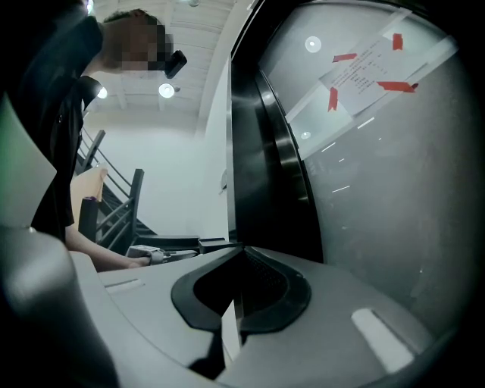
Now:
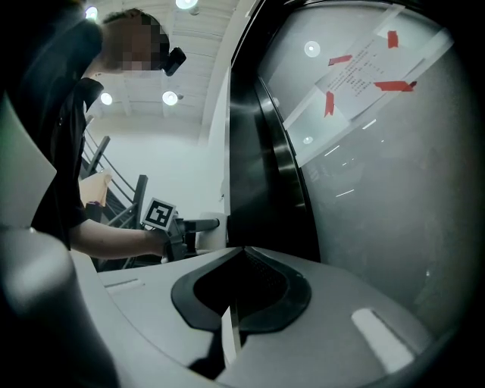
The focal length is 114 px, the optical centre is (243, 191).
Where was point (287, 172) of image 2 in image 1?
[290, 165]
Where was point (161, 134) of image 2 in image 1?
[157, 127]
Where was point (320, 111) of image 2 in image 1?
[324, 106]
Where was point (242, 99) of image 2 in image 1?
[242, 92]
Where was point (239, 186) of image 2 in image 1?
[242, 178]
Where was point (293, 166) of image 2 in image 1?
[296, 159]
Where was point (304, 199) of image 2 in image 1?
[307, 193]
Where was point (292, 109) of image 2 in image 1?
[295, 103]
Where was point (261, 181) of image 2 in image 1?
[263, 174]
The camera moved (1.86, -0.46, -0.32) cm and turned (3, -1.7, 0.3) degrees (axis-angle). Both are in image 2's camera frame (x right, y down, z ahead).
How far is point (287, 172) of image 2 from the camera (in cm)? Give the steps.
In image 1: (290, 165)
Lens distortion: small
Corrected for the turn = (290, 165) rotated by (-3, 1.7, -0.3) degrees = (293, 171)
Shift in x = 293 − 287 = 6 px, too small to triangulate
Estimated depth ≈ 41.9 cm
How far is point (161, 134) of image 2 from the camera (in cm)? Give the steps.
In image 1: (157, 127)
Lens distortion: too large to triangulate
Estimated depth ≈ 358.8 cm
